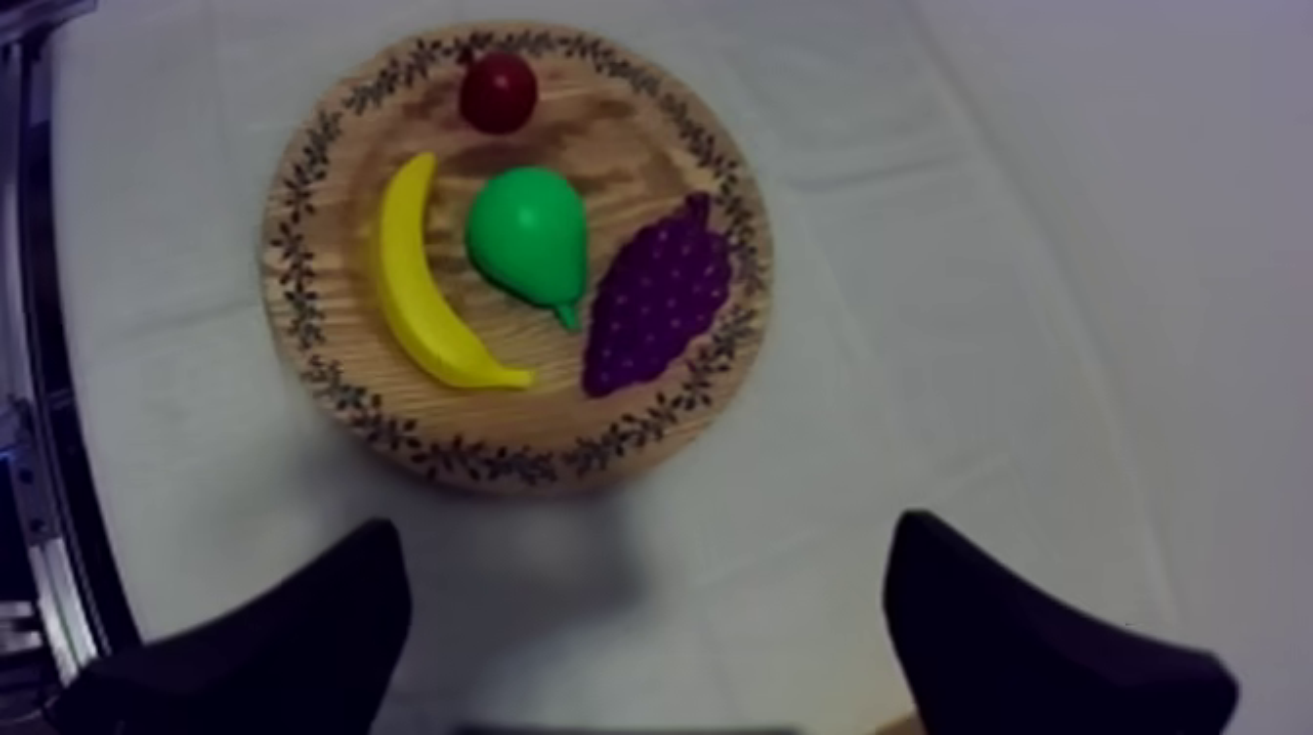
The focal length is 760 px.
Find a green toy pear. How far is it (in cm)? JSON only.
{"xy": [526, 225], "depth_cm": 38.3}
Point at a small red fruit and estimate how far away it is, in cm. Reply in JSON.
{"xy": [499, 88], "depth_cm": 41.0}
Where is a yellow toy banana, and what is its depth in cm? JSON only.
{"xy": [444, 348], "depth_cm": 37.1}
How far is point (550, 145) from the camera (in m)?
0.451
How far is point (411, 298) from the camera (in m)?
0.366
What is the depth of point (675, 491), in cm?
42.2
